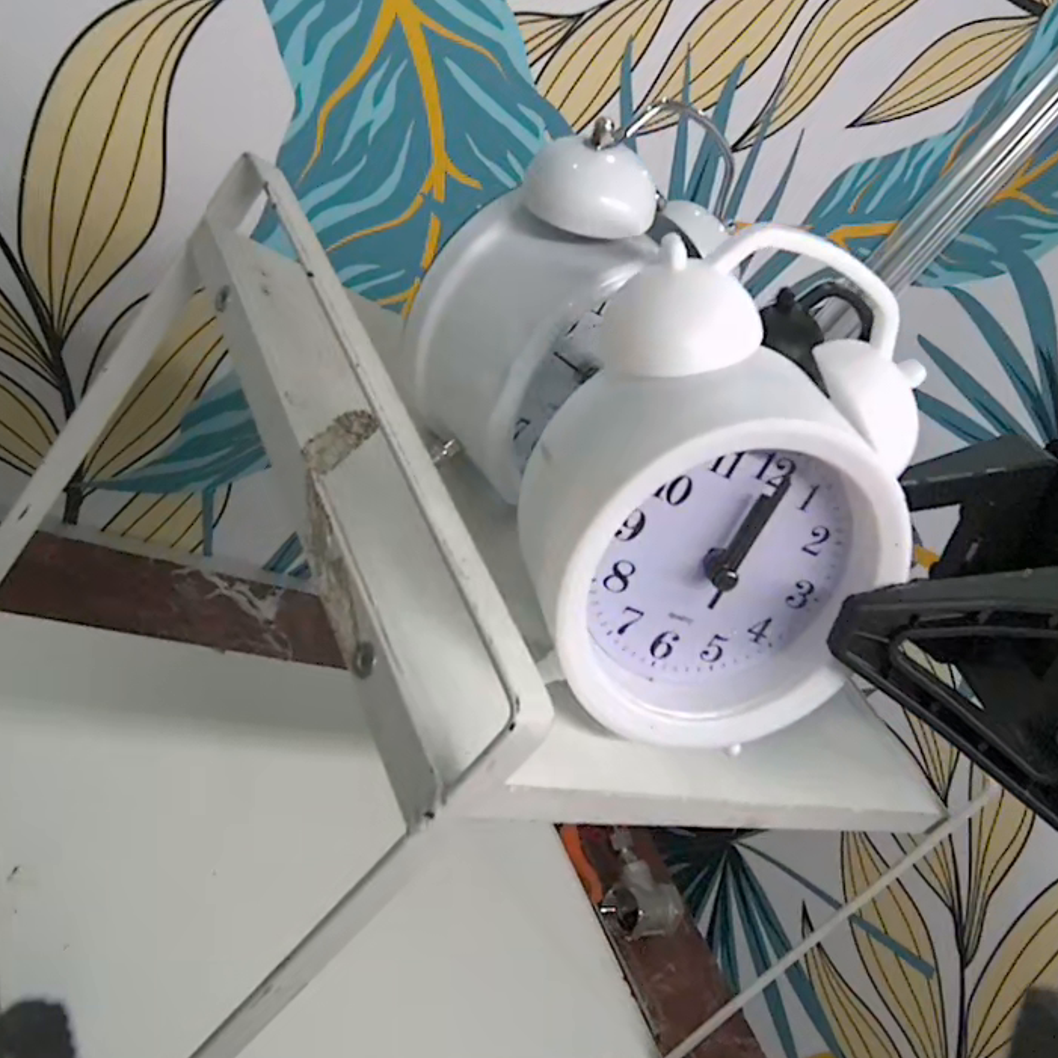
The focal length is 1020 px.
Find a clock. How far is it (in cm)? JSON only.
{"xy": [710, 518], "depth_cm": 24.7}
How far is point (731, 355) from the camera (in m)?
0.24
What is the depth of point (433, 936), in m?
0.42
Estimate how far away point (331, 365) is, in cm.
29.8
